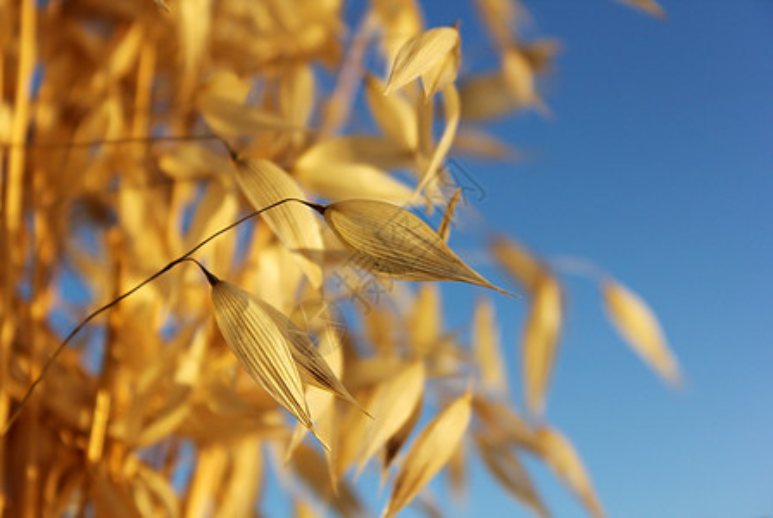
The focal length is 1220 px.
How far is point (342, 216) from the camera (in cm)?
14.1
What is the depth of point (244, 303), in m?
0.141
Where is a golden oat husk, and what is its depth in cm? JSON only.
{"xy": [397, 244], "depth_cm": 13.7}
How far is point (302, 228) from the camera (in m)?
0.159
